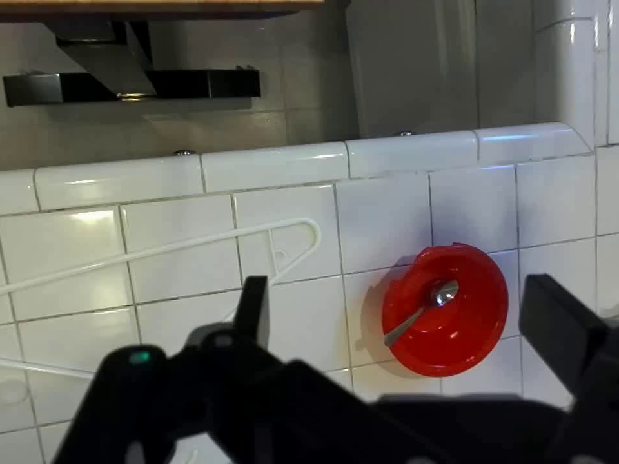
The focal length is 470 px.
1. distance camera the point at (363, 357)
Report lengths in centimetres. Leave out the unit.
54.1
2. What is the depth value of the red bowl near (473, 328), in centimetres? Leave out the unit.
54.1
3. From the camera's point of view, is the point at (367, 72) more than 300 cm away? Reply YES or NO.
NO
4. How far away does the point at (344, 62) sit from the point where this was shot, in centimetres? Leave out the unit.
133.3
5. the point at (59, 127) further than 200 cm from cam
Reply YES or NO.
NO
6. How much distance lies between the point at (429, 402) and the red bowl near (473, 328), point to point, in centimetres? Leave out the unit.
47.9
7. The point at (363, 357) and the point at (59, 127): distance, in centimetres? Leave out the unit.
104.5
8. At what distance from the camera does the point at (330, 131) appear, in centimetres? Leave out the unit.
134.9
